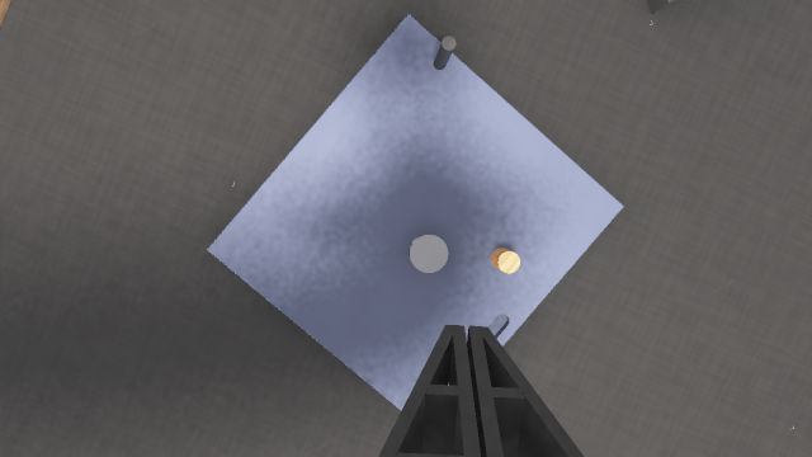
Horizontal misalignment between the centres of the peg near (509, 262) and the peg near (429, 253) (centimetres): 4
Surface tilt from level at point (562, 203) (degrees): 0
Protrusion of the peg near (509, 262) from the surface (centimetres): 2
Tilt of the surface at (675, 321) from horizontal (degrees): 0
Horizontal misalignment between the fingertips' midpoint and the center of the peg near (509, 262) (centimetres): 6
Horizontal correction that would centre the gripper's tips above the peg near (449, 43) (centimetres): 10
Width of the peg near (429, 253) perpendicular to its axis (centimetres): 2
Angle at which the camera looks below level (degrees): 86
